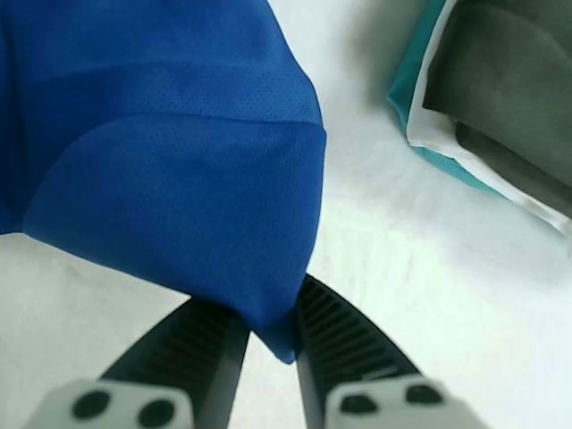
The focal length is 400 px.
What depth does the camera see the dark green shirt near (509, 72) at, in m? around 0.133 metres
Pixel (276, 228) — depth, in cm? around 11.9 centimetres
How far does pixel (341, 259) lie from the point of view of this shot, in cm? around 19.7 centimetres
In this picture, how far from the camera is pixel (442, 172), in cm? around 19.6 centimetres
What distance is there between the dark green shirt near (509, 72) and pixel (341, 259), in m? around 0.105 metres
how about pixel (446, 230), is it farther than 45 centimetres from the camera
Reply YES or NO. NO
